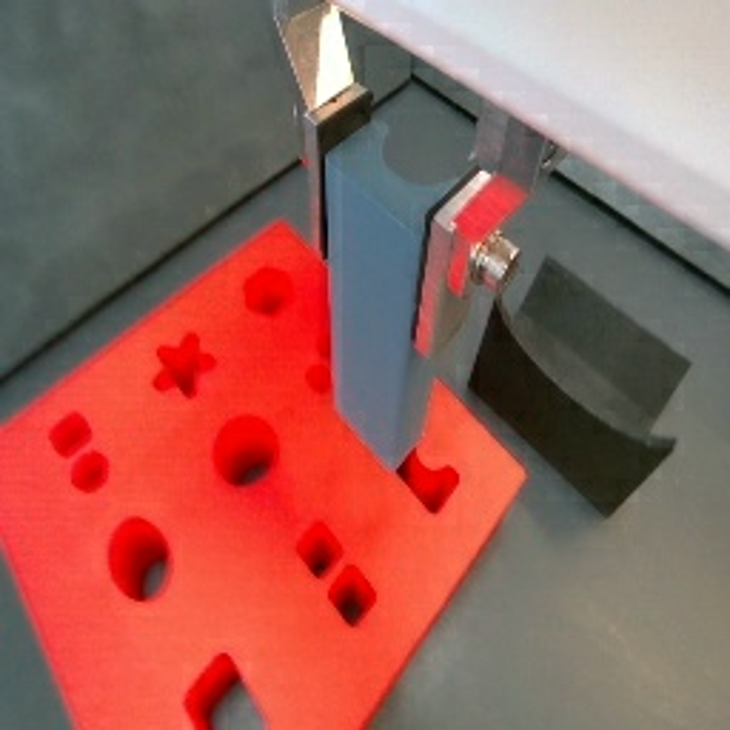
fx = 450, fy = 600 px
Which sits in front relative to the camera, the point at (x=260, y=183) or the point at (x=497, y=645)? point at (x=497, y=645)
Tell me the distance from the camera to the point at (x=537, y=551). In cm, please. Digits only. 29.0
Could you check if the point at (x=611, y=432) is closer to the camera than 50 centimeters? yes
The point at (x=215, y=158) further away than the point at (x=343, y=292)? yes
